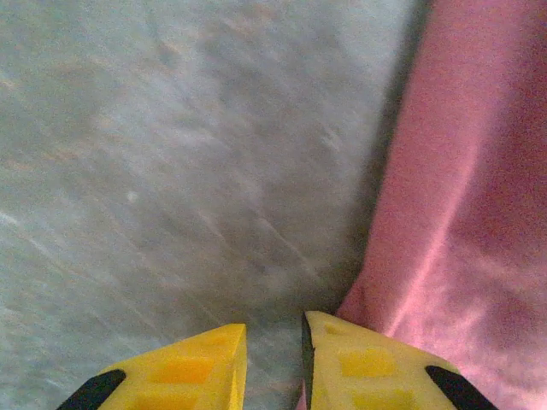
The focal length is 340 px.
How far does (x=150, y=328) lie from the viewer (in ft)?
0.32

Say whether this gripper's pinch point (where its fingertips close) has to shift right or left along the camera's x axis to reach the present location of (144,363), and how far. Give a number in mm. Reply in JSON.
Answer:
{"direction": "left", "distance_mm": 27}

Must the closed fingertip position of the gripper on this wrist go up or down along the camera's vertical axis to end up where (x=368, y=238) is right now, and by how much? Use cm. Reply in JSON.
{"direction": "up", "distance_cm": 2.6}

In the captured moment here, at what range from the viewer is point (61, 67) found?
0.230ft

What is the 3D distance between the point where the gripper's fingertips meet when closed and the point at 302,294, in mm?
13

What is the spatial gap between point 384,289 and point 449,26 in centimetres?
6.3

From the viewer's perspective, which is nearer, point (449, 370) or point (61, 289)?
point (449, 370)

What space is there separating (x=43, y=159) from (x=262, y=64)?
0.06 metres

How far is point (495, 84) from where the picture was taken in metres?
0.07

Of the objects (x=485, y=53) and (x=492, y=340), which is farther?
(x=492, y=340)

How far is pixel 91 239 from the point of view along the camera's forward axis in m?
0.09

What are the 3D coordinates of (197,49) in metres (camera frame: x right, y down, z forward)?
(-0.015, -0.032, 0.069)

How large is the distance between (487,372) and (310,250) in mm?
75

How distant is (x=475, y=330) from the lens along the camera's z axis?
0.10 metres

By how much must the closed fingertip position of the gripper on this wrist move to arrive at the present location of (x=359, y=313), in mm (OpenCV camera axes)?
(24, -5, 1)

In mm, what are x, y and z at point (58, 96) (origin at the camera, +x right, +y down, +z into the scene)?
(-46, -24, 73)

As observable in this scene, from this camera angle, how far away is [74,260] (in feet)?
0.29

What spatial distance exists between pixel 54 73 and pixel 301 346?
0.310 feet

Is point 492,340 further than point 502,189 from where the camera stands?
Yes

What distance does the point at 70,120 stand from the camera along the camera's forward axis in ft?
0.24

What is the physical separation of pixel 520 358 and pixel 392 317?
0.05 metres

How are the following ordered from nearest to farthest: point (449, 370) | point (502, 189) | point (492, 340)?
point (449, 370)
point (502, 189)
point (492, 340)

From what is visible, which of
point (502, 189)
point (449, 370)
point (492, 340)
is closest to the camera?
point (449, 370)

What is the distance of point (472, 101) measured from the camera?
0.239 ft

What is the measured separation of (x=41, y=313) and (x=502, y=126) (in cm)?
13.0

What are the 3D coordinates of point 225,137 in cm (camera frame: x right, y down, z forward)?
(-1.0, -1.5, 7.7)

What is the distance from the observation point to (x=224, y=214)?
0.276 feet
